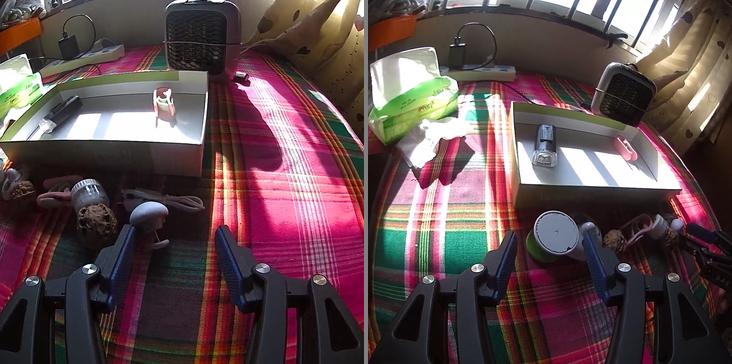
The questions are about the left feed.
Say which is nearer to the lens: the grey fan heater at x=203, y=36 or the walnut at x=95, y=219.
The walnut.
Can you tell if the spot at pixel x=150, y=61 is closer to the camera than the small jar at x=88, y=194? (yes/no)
No.
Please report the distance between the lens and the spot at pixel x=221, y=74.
10.0 inches.
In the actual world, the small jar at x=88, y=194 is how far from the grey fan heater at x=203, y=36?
9.6 inches.
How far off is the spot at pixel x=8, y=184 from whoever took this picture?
5.6 inches.
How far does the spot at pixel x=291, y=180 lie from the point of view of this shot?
6.2 inches.
